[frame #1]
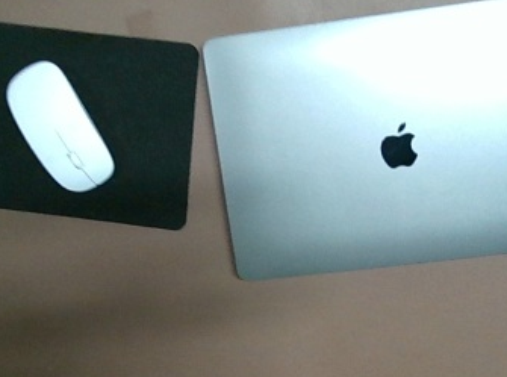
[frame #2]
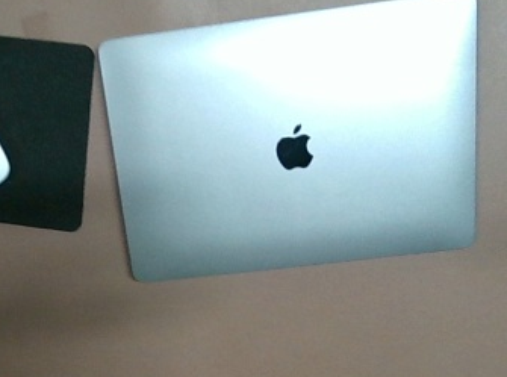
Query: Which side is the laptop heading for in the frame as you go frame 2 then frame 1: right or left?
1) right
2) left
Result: 1
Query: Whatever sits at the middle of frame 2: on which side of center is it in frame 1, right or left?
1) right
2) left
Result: 1
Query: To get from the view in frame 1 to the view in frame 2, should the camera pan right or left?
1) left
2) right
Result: 2
